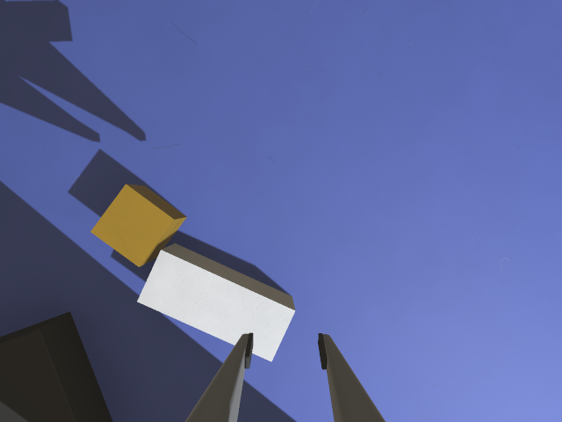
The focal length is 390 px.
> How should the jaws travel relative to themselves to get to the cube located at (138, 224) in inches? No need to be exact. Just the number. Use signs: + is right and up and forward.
(-3, 1, 4)
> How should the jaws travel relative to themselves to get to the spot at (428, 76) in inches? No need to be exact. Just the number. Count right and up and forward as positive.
(4, 4, 6)
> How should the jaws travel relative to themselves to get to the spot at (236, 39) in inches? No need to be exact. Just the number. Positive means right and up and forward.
(-1, 5, 6)
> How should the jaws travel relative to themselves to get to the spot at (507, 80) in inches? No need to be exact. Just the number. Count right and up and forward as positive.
(6, 4, 6)
